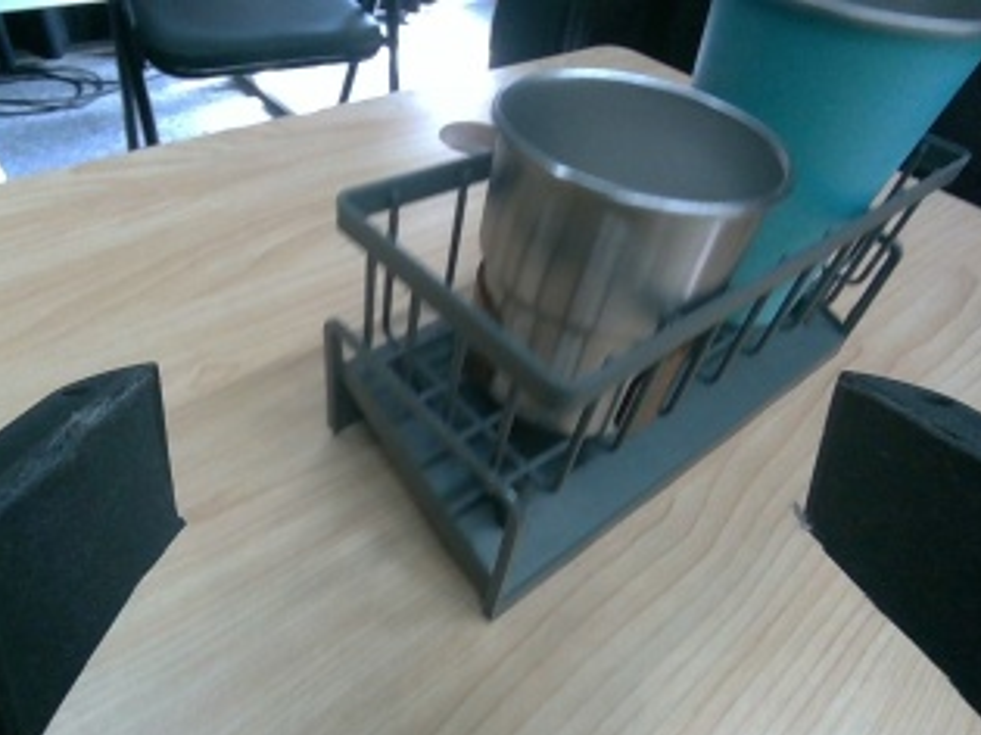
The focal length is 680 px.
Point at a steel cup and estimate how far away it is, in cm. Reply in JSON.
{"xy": [615, 235], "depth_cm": 15.2}
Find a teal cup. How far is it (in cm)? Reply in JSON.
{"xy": [842, 107], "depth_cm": 18.9}
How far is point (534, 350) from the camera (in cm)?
18.7
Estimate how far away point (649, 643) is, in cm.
21.4
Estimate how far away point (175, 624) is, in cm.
20.3
